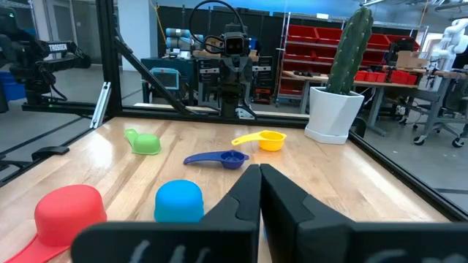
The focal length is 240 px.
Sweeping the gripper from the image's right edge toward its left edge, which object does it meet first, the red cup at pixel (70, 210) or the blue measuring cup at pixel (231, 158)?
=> the blue measuring cup
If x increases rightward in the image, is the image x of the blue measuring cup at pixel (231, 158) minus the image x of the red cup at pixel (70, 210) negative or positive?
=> positive
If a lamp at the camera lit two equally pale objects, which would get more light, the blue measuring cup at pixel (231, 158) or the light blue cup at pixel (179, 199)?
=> the light blue cup
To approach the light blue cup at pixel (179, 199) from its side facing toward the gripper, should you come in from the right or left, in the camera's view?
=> right
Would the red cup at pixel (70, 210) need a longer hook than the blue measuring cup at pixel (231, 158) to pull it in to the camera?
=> no
